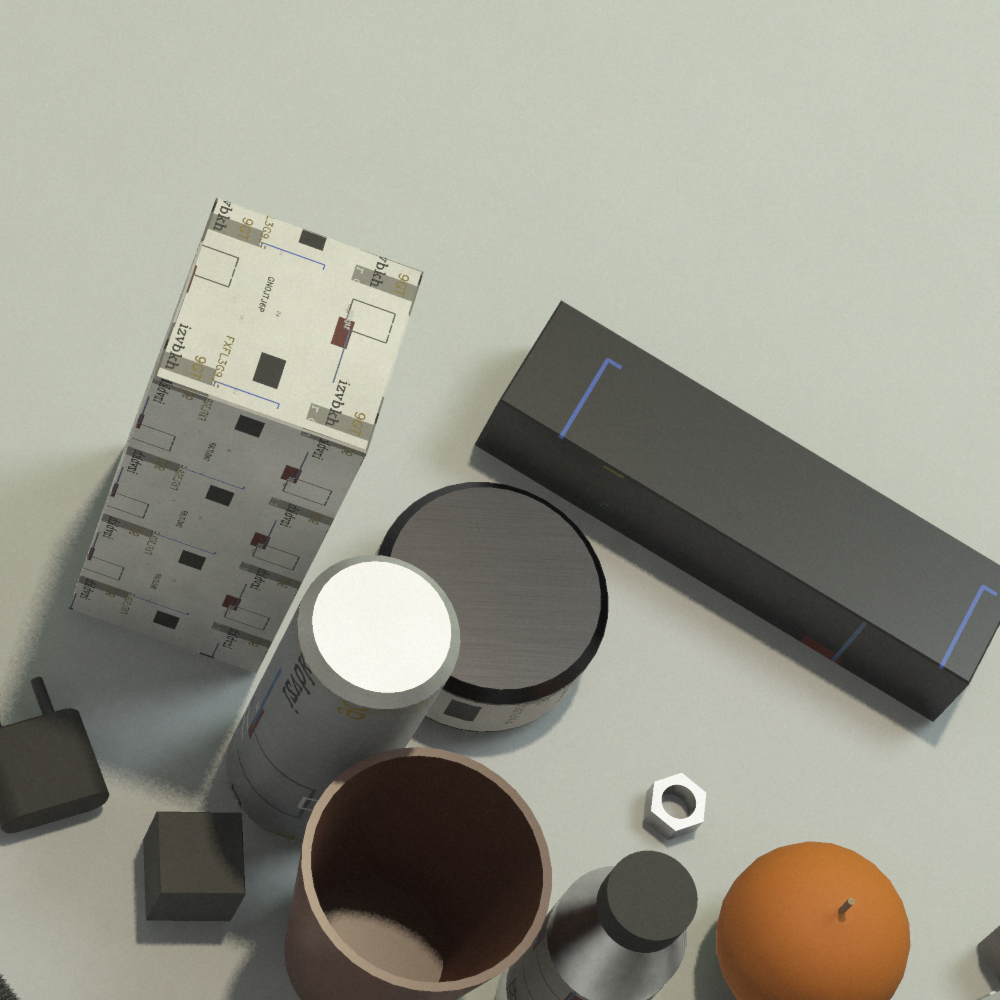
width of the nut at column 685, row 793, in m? 0.02
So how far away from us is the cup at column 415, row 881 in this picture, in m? 1.30
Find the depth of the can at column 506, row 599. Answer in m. 1.32
